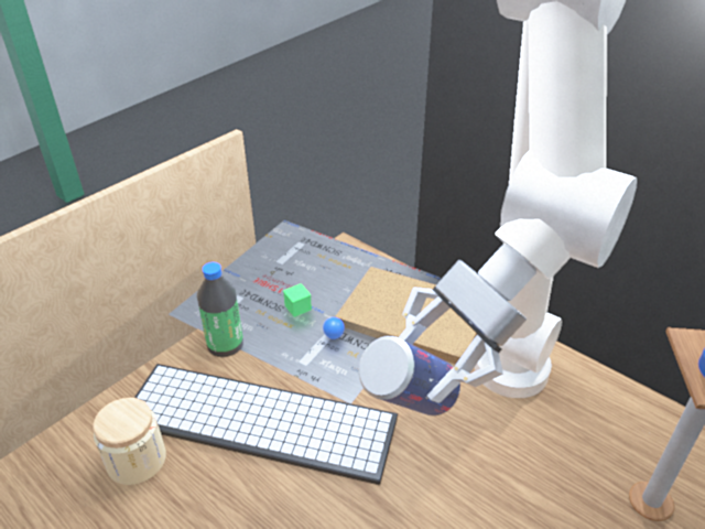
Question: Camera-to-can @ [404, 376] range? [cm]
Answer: 64.3 cm

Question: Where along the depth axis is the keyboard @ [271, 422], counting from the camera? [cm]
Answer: 102.3 cm

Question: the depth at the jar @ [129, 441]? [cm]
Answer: 89.8 cm

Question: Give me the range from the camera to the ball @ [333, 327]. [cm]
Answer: 116.6 cm

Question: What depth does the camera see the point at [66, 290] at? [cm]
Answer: 135.9 cm

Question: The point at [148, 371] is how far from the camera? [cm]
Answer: 113.1 cm

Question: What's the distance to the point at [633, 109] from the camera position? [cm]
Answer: 120.0 cm

